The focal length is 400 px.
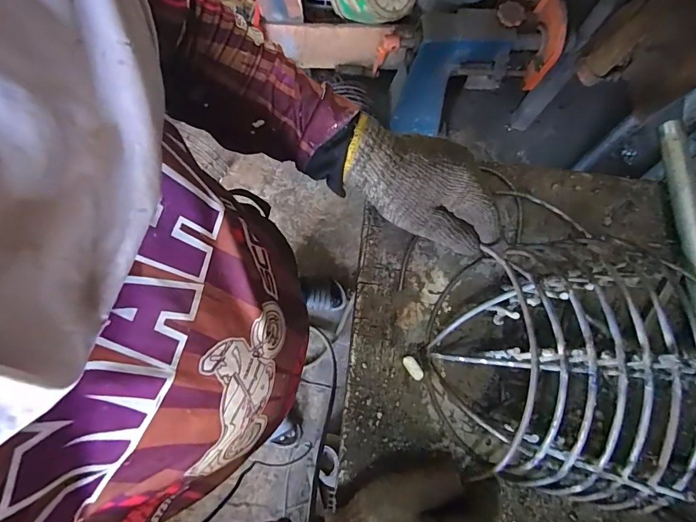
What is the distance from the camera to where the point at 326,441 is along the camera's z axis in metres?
1.138

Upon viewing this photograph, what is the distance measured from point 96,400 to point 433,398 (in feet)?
0.941

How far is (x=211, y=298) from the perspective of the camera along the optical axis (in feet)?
0.838

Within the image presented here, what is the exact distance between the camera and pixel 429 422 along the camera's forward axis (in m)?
0.387

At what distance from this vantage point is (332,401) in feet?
3.967

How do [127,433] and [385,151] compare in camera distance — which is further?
[385,151]

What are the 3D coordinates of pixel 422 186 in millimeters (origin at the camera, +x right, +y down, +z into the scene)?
(62, -62, 337)

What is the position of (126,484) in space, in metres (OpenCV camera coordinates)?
(-0.130, 0.130, 0.237)

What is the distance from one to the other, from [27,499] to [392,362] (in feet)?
0.929

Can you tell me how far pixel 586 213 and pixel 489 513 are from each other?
0.304 m

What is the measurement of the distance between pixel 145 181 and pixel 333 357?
1125 millimetres

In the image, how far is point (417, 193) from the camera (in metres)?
0.340

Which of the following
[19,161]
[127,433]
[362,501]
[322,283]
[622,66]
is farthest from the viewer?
[322,283]

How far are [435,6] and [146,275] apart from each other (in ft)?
3.672

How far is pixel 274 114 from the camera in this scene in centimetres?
33.3

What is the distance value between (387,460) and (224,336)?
0.214 m

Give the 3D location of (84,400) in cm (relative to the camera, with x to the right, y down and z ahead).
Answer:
(-13.2, 7.0, 20.3)

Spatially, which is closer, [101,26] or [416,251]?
[101,26]

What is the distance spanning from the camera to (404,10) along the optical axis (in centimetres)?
109.9

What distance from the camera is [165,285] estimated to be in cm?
23.2

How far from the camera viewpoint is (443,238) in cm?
36.3

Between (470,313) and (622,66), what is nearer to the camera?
(470,313)

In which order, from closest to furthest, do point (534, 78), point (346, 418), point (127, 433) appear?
point (127, 433) < point (346, 418) < point (534, 78)
